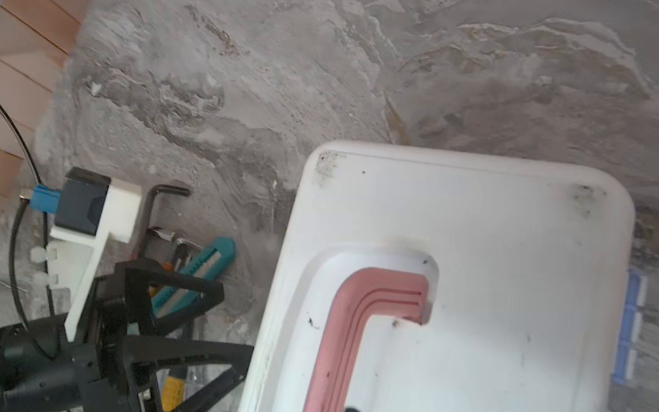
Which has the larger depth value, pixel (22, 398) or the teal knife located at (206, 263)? The teal knife located at (206, 263)
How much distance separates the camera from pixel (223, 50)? About 17.7 inches
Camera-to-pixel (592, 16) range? About 13.5 inches
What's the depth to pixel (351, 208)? About 8.6 inches
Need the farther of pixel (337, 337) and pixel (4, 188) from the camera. Pixel (4, 188)
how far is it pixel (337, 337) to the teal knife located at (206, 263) About 9.2 inches
